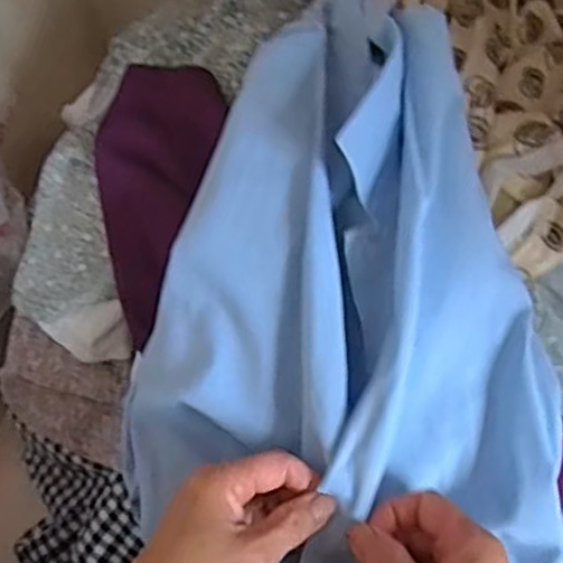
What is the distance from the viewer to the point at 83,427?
0.59m

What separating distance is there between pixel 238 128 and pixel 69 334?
20.4cm

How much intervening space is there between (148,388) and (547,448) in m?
0.24

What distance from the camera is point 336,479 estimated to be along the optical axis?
0.40 meters

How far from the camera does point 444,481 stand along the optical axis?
17.11 inches

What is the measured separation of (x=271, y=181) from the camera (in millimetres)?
466

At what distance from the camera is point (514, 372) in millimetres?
448

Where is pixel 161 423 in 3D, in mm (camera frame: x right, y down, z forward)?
(-73, 87, 468)

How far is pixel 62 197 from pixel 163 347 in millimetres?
179

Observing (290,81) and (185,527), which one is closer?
(185,527)

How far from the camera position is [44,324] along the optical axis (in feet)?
1.88

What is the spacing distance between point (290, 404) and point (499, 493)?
0.425ft

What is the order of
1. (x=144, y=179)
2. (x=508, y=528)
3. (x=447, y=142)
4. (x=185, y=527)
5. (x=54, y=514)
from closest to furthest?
(x=185, y=527), (x=508, y=528), (x=447, y=142), (x=144, y=179), (x=54, y=514)

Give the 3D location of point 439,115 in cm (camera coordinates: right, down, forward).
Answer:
(9.2, -9.5, 45.5)

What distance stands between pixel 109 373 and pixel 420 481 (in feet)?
0.83

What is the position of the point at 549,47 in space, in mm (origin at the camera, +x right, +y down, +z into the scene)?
(187, -162, 548)

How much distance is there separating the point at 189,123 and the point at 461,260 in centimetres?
20.9

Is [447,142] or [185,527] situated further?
[447,142]

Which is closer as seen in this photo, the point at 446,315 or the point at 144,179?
the point at 446,315

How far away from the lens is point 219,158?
1.579 ft

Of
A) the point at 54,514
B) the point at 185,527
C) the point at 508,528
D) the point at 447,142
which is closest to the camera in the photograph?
the point at 185,527

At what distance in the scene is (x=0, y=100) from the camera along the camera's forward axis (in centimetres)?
65.5

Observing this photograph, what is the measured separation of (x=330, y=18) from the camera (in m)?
0.51
